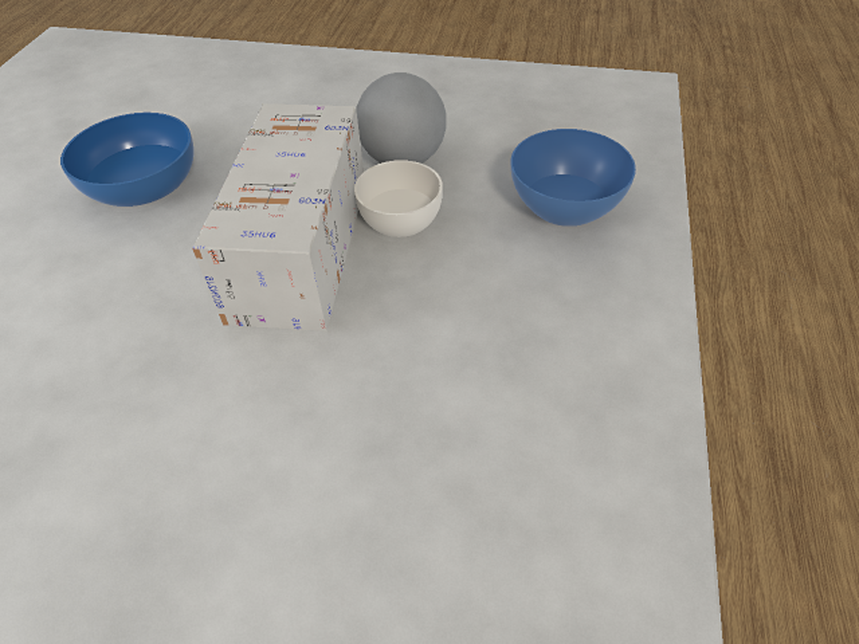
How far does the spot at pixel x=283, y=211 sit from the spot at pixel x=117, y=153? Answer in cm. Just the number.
23
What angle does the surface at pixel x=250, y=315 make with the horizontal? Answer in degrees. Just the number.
90
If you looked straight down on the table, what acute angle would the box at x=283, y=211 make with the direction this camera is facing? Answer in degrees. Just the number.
7
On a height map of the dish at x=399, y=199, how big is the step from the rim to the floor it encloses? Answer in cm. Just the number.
2
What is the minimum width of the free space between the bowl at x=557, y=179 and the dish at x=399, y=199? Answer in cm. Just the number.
5
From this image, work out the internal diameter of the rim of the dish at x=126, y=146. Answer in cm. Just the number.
9
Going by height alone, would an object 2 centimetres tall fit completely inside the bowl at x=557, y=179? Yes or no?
Yes.
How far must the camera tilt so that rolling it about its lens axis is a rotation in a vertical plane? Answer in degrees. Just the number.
49
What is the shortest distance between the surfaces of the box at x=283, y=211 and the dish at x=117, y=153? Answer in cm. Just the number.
6
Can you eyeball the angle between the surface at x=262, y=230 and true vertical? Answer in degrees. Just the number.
90
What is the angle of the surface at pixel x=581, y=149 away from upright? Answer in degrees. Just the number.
21
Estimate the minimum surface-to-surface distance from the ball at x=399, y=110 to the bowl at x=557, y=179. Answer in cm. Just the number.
6
